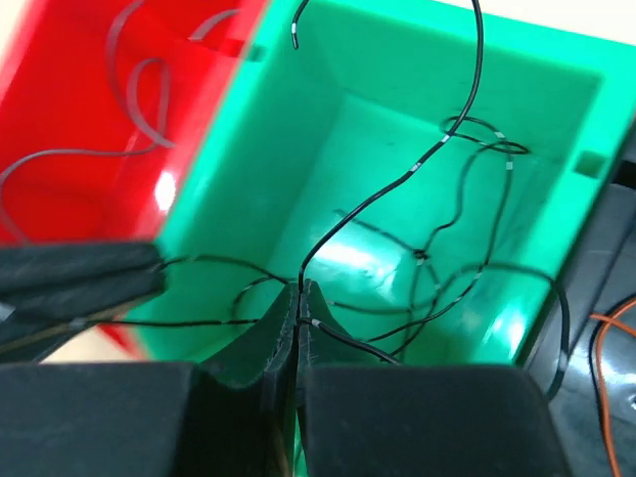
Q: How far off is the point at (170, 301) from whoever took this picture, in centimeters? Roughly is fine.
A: 15
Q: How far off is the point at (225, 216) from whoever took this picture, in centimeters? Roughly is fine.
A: 16
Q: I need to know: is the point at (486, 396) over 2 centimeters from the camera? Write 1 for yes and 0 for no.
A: 1
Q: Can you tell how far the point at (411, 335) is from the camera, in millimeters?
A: 188
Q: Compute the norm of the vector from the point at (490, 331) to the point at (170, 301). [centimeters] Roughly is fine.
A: 11
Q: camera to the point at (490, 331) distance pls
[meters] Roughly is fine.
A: 0.11
